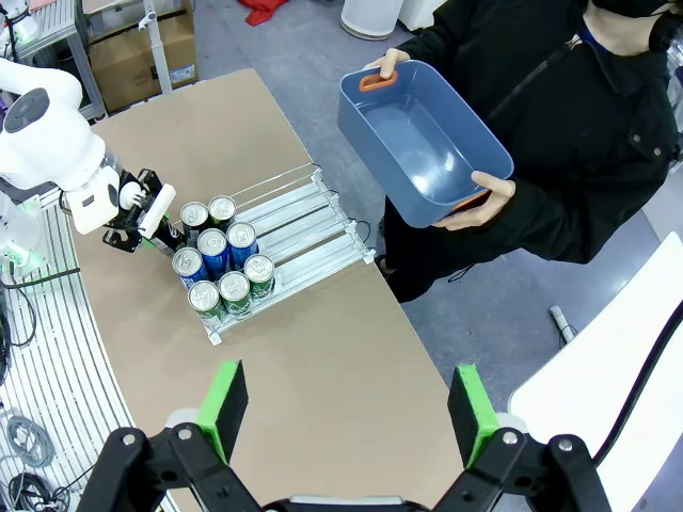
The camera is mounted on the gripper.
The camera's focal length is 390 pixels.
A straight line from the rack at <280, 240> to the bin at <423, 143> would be 35.5cm long.
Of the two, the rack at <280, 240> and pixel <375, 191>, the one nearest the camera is the rack at <280, 240>.
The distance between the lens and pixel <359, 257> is 82.4cm.
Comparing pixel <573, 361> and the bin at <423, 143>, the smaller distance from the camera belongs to the bin at <423, 143>.
